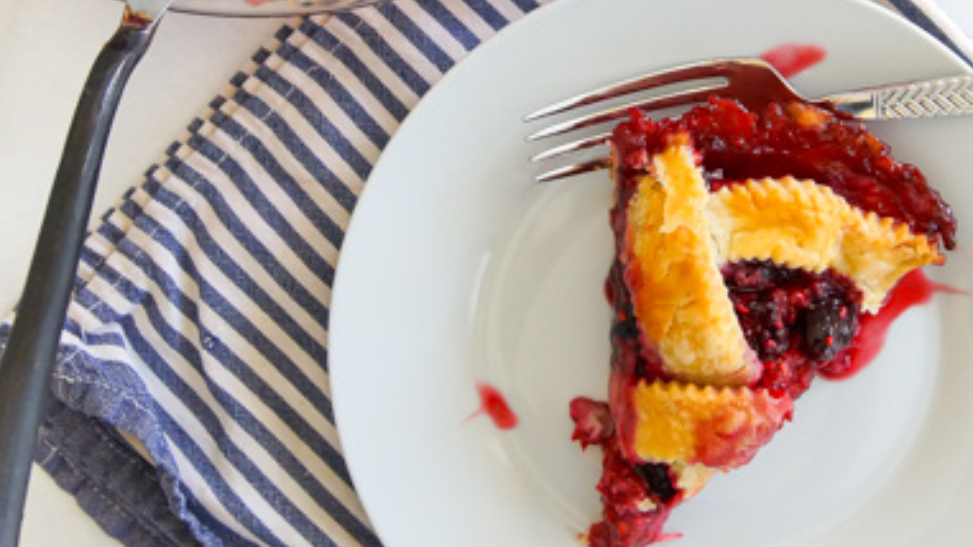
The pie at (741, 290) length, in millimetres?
approx. 127mm
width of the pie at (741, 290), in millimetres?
approx. 76mm
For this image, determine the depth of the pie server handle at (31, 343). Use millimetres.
approx. 451mm
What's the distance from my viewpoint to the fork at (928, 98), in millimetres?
approx. 498mm
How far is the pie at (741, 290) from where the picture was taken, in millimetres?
approx. 496mm
